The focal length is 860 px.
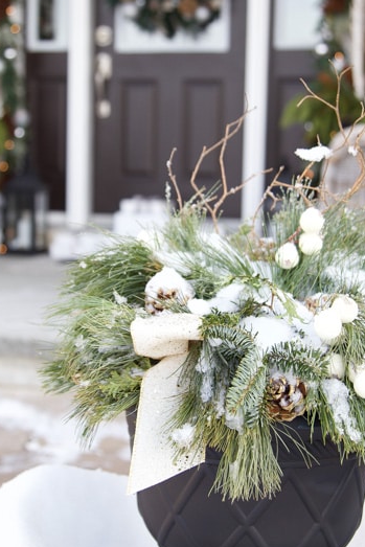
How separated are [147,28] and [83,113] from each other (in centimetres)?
60

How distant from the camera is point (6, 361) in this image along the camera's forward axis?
8.97 feet

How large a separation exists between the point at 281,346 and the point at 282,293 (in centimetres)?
8

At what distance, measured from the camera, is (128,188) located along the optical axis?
16.3ft

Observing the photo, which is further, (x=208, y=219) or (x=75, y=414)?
(x=208, y=219)

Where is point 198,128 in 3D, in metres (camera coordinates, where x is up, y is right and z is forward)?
(0.83, 0.09, 4.86)

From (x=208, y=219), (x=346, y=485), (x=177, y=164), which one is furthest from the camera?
(x=177, y=164)

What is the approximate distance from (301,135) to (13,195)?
1.58 m

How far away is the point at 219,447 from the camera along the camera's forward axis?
86 centimetres

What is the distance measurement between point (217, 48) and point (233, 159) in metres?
0.63

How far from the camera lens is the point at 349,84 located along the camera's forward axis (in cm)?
433

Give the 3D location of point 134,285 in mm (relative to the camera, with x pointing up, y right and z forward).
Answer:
(-14, -58, 1035)

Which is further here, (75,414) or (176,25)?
(176,25)

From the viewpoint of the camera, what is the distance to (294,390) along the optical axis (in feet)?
2.74

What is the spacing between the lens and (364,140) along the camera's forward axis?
3392 millimetres

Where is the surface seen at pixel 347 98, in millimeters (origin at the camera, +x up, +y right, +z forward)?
(853, 806, 4194)

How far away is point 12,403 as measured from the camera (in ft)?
8.24

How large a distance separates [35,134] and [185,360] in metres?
4.33

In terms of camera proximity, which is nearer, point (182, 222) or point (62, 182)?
point (182, 222)

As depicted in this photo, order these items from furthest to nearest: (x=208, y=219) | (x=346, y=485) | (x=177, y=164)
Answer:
(x=177, y=164) > (x=208, y=219) > (x=346, y=485)

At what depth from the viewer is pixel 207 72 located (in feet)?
15.8

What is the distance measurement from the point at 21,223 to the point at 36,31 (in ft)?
3.99

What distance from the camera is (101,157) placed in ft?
16.3
